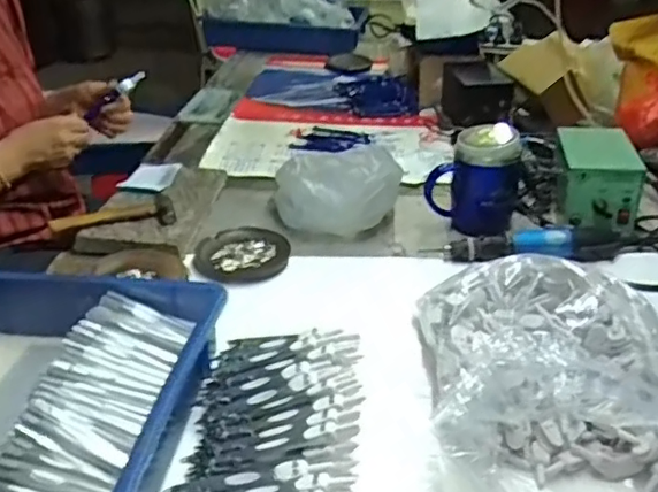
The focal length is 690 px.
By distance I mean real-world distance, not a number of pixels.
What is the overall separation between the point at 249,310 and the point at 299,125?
547 millimetres

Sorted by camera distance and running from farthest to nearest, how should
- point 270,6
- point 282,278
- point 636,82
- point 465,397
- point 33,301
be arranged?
point 270,6 > point 636,82 > point 282,278 > point 33,301 > point 465,397

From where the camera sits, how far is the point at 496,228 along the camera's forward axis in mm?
1010

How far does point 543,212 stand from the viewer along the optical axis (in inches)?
42.71

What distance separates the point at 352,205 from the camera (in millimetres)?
943

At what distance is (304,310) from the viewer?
1.027 meters

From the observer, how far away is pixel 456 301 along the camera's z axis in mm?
655

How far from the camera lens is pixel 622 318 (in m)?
0.613

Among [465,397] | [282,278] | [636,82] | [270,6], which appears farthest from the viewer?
[270,6]

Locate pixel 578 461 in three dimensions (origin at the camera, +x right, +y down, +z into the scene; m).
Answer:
(0.205, 0.178, 0.569)

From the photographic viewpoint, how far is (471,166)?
97.6 cm

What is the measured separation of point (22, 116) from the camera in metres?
1.123

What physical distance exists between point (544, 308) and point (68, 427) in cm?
42.8

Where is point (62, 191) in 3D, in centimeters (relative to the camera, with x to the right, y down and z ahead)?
(-48.6, -10.0, 125.9)

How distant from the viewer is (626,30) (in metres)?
1.436

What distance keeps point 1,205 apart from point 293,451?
76.5 cm

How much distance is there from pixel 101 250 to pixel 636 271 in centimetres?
70.5

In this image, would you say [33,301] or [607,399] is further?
[33,301]

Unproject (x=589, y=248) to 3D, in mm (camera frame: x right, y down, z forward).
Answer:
(359, 4, 951)

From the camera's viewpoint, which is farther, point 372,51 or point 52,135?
point 372,51

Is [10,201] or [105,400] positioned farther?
[10,201]

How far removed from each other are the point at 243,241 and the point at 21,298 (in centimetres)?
29.2

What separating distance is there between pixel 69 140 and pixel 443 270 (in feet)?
2.045
